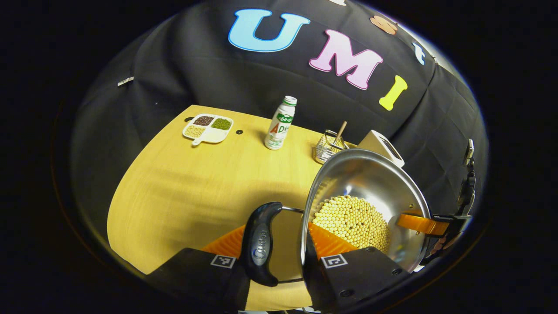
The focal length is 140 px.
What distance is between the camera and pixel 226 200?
304mm

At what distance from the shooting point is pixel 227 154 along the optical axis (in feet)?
1.352

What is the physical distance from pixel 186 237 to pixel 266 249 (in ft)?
0.822

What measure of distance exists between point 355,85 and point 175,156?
2.881ft

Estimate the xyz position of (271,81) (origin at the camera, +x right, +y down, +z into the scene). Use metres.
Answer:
(-0.033, -0.419, 0.565)

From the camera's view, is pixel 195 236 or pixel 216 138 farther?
pixel 216 138

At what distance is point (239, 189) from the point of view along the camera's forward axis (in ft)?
1.111

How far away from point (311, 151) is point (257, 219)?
0.496 meters

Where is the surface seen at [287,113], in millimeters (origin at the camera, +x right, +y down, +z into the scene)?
(26, -154, 392)

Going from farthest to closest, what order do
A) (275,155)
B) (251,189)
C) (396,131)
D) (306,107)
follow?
1. (396,131)
2. (306,107)
3. (275,155)
4. (251,189)

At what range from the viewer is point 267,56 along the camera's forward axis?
1.510ft

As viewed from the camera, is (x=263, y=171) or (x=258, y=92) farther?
(x=258, y=92)

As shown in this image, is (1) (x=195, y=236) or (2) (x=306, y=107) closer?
(1) (x=195, y=236)

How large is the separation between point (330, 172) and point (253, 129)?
0.439 meters

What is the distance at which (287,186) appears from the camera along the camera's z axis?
15.53 inches

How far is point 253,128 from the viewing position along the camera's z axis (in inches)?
21.84

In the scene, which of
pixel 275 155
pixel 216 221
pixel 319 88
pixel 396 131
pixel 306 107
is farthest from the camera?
pixel 396 131

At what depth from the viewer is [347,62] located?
46.4 centimetres

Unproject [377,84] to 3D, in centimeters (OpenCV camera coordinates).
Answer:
(56.9, -49.2, 53.9)

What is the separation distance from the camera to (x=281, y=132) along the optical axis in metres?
0.441

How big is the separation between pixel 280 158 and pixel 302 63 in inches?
20.22

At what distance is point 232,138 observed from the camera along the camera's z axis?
472 mm

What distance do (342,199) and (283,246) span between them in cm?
17.8
